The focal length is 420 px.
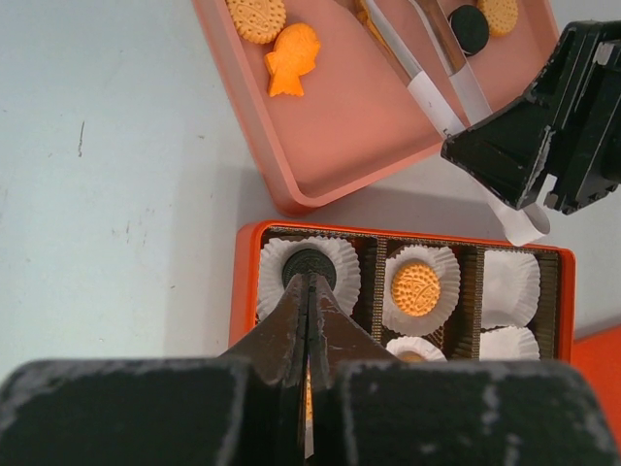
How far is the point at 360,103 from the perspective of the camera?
14.44 inches

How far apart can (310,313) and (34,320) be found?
0.851ft

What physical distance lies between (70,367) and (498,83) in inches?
18.67

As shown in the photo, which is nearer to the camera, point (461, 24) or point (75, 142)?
point (75, 142)

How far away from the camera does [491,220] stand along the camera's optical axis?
43.6 centimetres

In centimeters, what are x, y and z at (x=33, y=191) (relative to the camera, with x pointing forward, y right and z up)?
(28.3, -18.9, 2.8)

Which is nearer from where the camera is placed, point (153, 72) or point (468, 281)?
point (153, 72)

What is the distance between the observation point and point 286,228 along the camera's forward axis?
1.003 ft

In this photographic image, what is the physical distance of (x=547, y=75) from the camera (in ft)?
0.71

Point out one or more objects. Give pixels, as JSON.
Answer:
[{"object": "black cookie", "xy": [308, 265]}]

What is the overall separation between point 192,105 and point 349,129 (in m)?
0.13

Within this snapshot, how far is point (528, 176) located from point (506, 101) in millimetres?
230

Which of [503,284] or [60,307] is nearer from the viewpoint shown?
[60,307]

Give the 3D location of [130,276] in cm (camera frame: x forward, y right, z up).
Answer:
(30.5, -13.2, -3.2)

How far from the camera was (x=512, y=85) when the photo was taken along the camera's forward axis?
1.416 feet

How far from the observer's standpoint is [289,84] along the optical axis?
0.33 m

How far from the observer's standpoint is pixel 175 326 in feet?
1.04

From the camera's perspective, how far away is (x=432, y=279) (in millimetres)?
383
